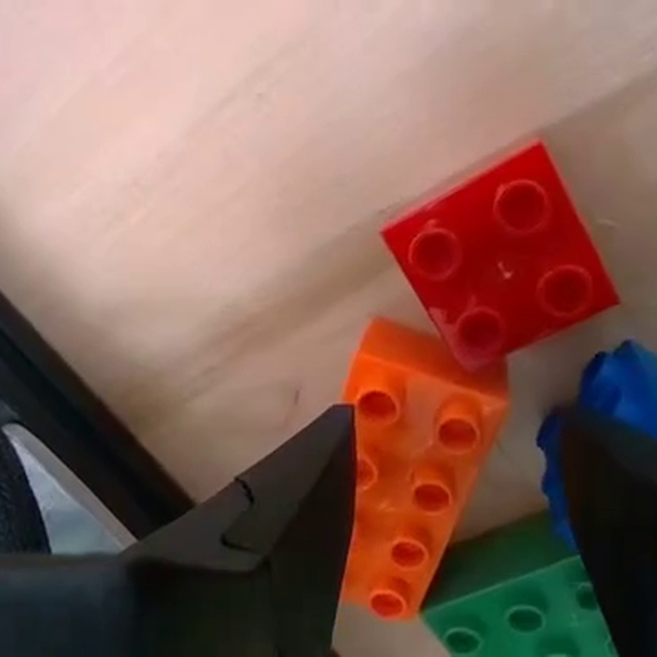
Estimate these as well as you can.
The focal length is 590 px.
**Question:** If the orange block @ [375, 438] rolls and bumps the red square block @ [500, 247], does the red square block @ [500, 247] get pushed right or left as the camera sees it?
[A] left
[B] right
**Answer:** [B] right

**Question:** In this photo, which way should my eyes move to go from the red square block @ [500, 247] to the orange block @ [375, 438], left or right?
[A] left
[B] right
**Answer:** [A] left

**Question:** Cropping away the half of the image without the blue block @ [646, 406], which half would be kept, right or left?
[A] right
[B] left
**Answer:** [A] right

